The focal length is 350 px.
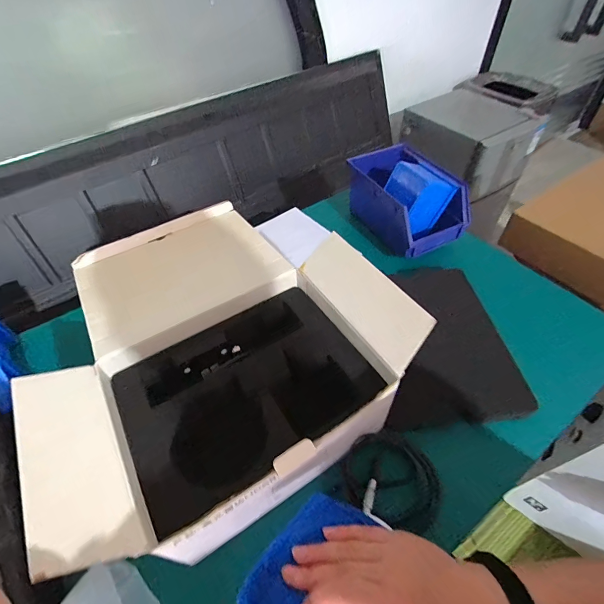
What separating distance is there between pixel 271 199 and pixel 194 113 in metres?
0.286

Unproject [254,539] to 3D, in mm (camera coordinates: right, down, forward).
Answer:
(-50, 248, 360)

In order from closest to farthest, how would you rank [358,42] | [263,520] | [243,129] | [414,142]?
[263,520] < [243,129] < [414,142] < [358,42]

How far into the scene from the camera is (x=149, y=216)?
2.782 ft

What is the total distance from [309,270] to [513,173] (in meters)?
1.003

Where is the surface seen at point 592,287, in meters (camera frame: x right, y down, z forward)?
(0.531, -0.027, 0.632)

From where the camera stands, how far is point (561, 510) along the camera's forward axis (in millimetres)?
866

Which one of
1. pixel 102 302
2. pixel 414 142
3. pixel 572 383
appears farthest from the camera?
pixel 414 142

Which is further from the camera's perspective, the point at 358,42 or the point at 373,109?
the point at 358,42

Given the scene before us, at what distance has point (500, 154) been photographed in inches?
40.75

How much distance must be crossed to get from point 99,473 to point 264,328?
22.6 cm

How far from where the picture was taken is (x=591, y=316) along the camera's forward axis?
619 millimetres

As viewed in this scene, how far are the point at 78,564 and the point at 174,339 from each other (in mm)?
228

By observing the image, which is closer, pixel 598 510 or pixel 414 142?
pixel 598 510

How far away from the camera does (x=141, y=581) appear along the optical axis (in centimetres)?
33.6

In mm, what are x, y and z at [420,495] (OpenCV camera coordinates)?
(139, 226, 405)

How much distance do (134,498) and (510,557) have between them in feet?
3.774

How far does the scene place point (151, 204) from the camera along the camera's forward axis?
0.841 meters

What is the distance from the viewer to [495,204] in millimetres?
1217

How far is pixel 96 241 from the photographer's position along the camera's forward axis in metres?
0.808

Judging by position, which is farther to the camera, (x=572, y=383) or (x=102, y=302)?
(x=572, y=383)

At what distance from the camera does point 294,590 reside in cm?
27.8

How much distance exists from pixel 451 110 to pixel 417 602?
1.390m
